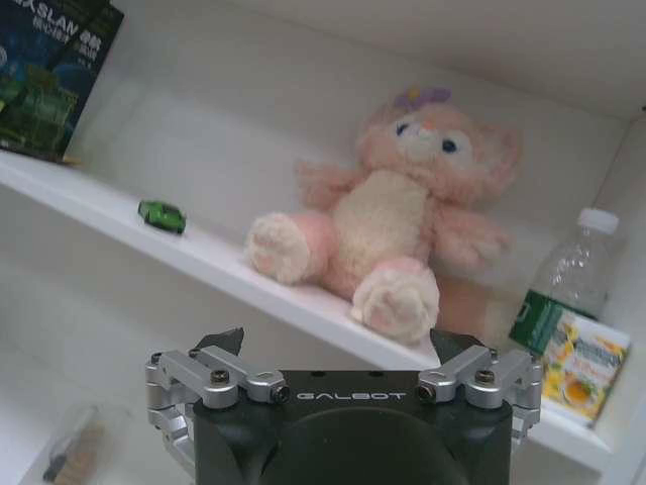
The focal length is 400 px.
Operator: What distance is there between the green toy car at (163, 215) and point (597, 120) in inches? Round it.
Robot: 21 inches
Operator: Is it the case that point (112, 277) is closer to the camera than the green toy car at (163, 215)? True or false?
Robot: false
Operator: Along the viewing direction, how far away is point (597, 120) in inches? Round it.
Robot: 19 inches
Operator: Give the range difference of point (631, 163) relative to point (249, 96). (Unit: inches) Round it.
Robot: -6 inches
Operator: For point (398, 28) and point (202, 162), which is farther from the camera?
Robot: point (202, 162)
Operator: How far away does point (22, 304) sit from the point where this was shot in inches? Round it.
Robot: 27 inches
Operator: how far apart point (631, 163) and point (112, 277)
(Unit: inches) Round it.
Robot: 29 inches
